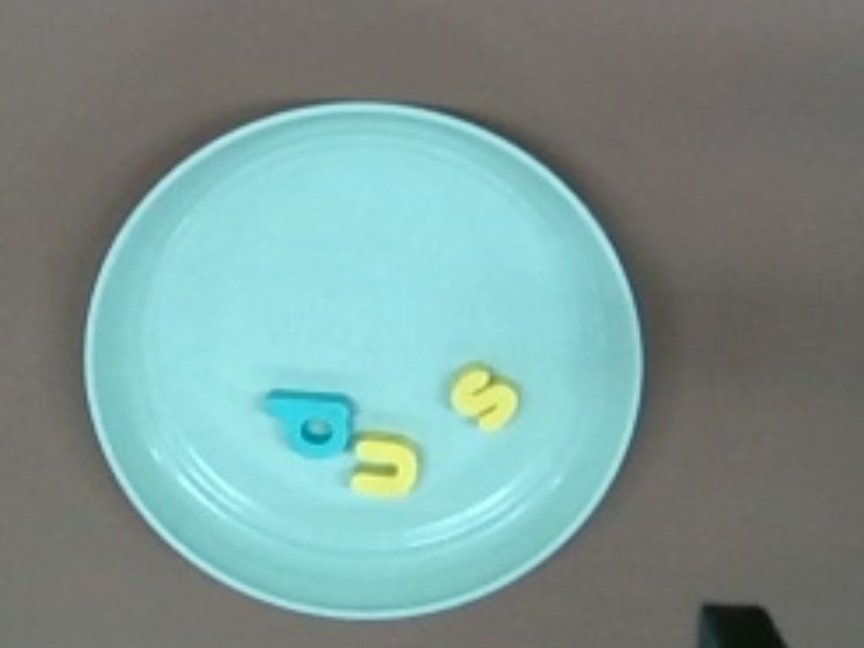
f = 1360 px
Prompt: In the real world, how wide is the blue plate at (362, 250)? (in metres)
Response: 0.196

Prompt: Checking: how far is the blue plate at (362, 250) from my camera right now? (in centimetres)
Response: 49.2

